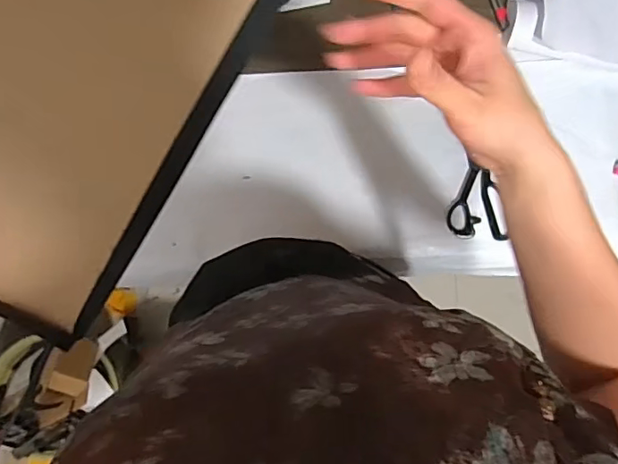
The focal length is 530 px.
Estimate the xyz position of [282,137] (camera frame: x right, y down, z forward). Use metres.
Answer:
(-0.037, -0.132, 0.742)

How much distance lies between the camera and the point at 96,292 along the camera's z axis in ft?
1.127

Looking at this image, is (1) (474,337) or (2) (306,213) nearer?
(1) (474,337)

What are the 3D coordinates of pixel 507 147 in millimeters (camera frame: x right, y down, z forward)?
(123, -52, 320)

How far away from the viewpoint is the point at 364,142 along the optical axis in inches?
29.31

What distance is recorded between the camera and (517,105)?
1.028ft

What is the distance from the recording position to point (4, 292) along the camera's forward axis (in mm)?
341

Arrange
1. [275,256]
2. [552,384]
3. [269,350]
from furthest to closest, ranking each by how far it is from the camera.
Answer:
[275,256] → [269,350] → [552,384]

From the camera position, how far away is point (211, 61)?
0.292 metres

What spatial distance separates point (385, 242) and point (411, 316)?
47.4 cm

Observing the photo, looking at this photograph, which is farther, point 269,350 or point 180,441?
point 269,350

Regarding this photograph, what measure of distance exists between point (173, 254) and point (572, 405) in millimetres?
584

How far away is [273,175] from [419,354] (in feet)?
1.687

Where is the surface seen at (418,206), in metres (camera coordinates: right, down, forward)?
(0.159, -0.036, 0.765)

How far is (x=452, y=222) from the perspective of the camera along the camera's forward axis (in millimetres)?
775

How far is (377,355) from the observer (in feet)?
0.913

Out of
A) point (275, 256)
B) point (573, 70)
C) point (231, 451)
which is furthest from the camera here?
point (573, 70)

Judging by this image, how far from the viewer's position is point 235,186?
755 mm

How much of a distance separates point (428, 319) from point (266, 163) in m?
0.492

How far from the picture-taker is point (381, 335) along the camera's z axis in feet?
0.954

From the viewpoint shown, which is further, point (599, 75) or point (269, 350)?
point (599, 75)

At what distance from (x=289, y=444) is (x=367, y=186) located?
1.810 ft

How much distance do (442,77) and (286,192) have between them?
1.599 ft
